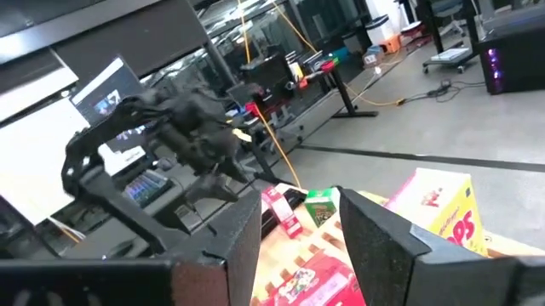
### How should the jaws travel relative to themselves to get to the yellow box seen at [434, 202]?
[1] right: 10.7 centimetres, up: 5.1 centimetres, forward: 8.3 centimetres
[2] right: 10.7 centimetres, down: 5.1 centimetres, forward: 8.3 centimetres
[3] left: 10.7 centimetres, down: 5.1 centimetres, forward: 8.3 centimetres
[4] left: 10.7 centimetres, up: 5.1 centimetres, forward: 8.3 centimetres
2

